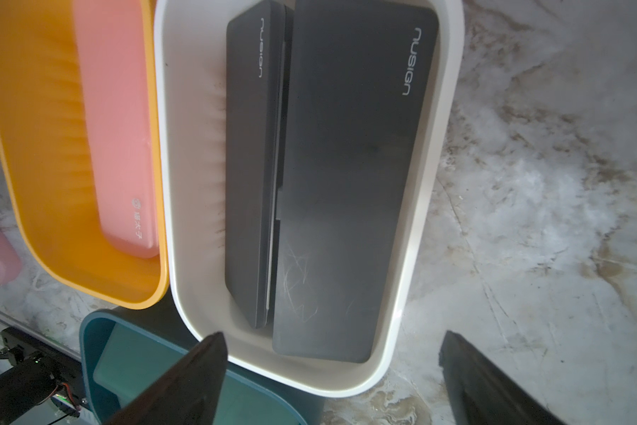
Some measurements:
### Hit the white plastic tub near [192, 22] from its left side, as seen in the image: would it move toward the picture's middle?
Yes.

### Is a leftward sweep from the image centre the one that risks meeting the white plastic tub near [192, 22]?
Yes.

